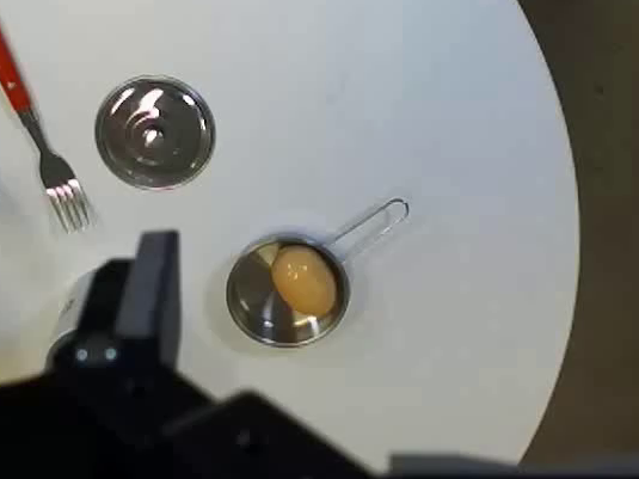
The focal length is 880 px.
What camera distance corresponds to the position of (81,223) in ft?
2.273

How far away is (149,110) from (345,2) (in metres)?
0.167

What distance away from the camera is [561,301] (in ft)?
2.429

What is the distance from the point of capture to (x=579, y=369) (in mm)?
1641

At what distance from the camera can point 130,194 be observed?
68.5 cm

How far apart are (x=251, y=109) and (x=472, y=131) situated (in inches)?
6.69

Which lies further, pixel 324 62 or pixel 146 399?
pixel 324 62

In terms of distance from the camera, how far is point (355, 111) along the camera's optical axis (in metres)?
0.667

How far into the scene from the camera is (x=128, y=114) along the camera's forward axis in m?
0.652

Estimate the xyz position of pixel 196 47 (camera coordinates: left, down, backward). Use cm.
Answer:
(9.2, -14.4, -64.0)

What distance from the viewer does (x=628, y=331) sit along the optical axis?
1611 millimetres

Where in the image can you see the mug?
(68,320)

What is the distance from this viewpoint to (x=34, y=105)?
65.1 centimetres

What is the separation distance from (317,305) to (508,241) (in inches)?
6.39

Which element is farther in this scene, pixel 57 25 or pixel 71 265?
pixel 71 265

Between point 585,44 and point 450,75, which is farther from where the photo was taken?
point 585,44

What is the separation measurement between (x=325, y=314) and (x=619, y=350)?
107.4 cm

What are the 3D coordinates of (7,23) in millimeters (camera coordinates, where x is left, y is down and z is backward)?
(232, -160, -626)
